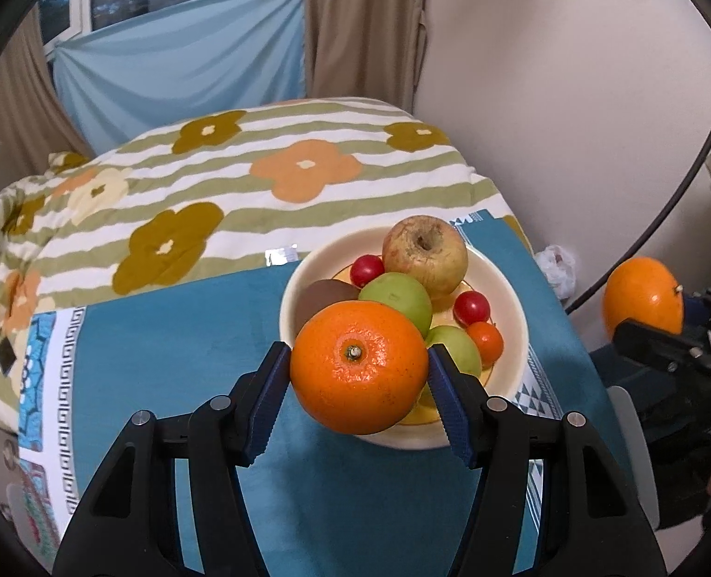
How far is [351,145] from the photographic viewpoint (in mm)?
758

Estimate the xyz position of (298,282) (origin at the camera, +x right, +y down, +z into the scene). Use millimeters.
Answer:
(-45, -5, 223)

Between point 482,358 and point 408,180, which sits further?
point 408,180

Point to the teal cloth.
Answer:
(176, 362)

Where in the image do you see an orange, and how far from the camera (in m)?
(359,367), 0.092 m

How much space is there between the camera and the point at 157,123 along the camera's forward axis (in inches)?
38.50

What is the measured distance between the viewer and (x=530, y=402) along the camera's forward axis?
0.659 ft

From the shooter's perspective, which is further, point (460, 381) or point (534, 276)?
point (534, 276)

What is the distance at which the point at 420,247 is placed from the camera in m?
0.212

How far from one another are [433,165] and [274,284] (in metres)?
0.617

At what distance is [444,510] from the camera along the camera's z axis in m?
0.153

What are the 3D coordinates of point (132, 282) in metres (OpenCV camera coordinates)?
(-0.462, -0.007, 0.460)

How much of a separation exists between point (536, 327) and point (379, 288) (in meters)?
0.177

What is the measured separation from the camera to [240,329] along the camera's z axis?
0.230 meters

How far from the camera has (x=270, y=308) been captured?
24.4cm

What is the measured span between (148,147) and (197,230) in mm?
608

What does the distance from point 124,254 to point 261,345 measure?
55.0cm

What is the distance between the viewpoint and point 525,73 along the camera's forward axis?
1.811ft

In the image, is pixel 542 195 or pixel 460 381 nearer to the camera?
pixel 460 381
